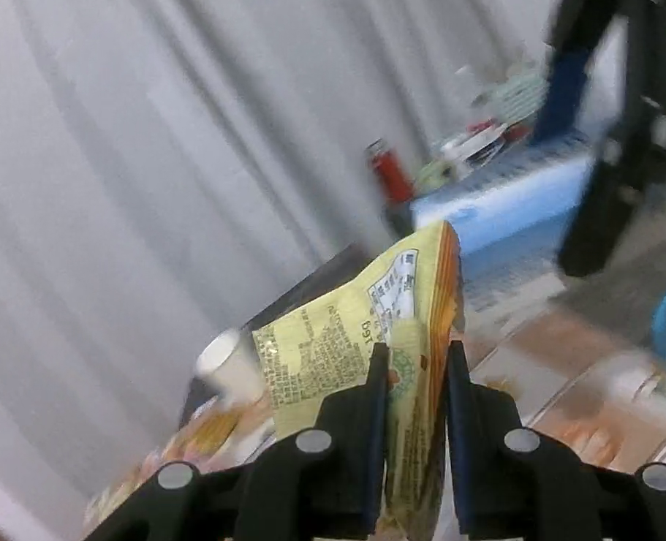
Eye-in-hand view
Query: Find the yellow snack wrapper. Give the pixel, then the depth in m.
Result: [373, 322], 0.131 meters
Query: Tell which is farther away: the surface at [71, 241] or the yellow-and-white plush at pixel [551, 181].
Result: This photo doesn't show any yellow-and-white plush.
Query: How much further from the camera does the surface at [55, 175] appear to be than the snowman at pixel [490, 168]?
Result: This image doesn't seem to have a snowman in it.
